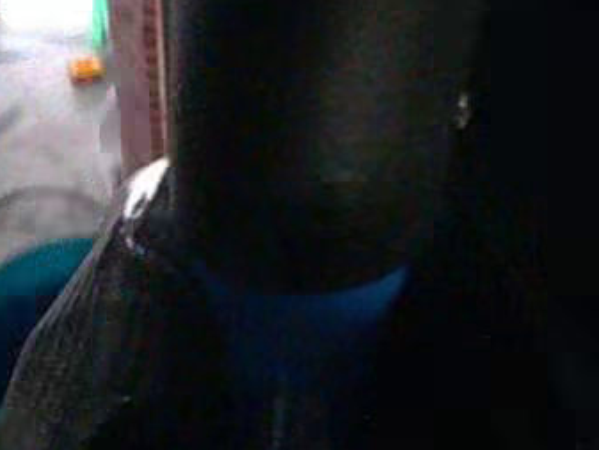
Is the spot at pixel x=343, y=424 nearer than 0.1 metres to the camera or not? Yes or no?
Yes

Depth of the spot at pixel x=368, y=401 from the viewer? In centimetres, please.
Approx. 7.7 centimetres

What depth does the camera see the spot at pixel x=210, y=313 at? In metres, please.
Approx. 0.068 metres

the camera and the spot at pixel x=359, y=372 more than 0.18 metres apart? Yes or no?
No

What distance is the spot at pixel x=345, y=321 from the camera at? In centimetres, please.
Approx. 6.7 centimetres

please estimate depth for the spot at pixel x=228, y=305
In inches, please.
Approx. 2.6 inches

